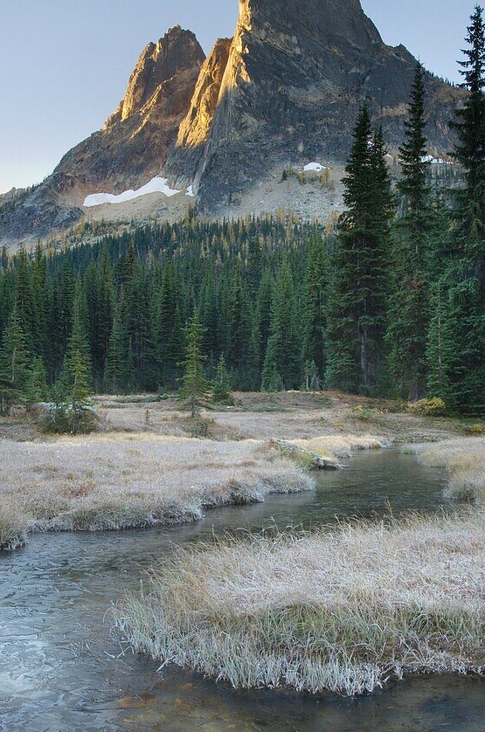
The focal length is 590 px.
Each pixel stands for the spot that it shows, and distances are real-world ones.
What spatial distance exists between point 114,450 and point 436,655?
19529 mm

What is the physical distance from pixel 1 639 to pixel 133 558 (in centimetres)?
439

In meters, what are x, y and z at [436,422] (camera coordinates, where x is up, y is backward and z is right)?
(-3.49, -36.32, 12.05)

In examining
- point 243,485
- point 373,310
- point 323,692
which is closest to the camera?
point 323,692

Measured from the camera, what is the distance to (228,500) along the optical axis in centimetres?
1880

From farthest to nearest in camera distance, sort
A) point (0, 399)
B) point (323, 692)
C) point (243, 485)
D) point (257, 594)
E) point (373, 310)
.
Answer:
point (373, 310)
point (0, 399)
point (243, 485)
point (257, 594)
point (323, 692)

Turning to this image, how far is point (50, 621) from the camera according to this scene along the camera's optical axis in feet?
29.2

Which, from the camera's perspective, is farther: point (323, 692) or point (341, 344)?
point (341, 344)

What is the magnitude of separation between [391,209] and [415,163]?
23.9 ft

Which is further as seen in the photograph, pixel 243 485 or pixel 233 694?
pixel 243 485

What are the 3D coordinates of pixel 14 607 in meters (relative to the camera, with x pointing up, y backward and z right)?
(-3.79, -9.46, -3.58)

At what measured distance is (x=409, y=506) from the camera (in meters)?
16.9

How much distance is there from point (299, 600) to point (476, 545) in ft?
12.7

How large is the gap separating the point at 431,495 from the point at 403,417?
20.7m

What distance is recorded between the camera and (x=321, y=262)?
71.6 m

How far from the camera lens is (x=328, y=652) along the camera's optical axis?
7283 millimetres

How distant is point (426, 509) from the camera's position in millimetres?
16153

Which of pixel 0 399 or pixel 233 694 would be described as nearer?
pixel 233 694

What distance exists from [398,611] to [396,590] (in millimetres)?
358

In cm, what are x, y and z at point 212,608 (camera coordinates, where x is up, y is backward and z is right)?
(-330, -810, -40)

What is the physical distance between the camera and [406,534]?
10991mm

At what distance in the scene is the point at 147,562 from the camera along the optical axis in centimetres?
1203

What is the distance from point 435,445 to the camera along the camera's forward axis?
1185 inches
